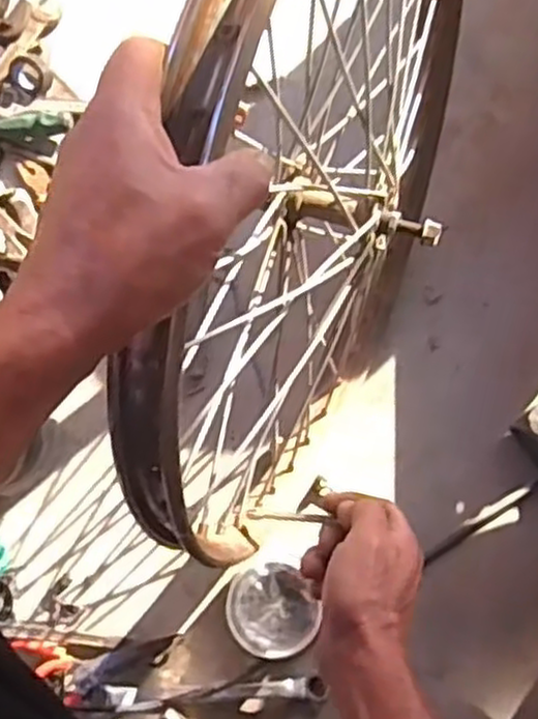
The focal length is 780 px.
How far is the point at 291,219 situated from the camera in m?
0.563

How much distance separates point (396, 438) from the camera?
2.557 ft

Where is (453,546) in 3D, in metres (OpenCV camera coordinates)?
(0.175, 0.176, 0.760)

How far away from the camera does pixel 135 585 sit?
2.467 ft

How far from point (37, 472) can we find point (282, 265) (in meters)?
0.349

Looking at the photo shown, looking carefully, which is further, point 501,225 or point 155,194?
point 501,225

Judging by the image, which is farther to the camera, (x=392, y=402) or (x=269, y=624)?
(x=392, y=402)

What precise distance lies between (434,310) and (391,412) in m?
0.116

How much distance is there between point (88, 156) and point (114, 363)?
0.360 ft

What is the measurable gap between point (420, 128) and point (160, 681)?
1.862ft

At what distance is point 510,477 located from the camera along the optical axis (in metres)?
0.763

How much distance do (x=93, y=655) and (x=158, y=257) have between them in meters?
0.554

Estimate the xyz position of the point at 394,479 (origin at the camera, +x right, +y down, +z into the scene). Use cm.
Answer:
(12.1, 11.4, 76.7)

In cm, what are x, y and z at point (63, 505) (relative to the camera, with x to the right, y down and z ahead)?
(-20.0, 14.0, 76.5)

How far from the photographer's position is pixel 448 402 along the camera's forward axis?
0.784 meters

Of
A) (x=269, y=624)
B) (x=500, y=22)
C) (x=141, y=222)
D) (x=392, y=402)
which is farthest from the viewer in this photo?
(x=500, y=22)

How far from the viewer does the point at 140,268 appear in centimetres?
28.3

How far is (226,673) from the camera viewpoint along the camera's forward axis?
29.02 inches

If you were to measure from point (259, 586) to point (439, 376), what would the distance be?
0.270 m

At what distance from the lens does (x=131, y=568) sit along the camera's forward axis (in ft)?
2.486

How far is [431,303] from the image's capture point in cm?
80.2

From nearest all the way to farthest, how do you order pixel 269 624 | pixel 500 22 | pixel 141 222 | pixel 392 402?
pixel 141 222, pixel 269 624, pixel 392 402, pixel 500 22
